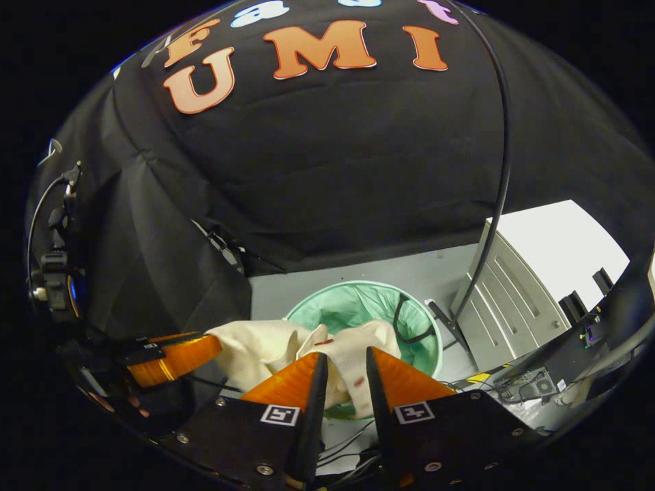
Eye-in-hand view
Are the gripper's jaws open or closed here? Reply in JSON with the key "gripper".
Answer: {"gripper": "open"}
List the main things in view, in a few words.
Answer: Cream cloth, lined bin, black curtain, letters, cables, white cabinet
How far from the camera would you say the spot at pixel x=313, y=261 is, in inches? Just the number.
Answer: 45.6
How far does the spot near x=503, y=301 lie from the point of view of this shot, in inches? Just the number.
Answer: 17.6
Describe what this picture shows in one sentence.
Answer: A wide-angle view from a gripper with orange fingers shows a cream cloth over a bin with a green liner, in front of a black curtain with colorful letters on it.
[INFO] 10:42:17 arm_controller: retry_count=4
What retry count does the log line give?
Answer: 4
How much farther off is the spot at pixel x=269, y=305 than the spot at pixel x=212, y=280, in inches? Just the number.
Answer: 6.5
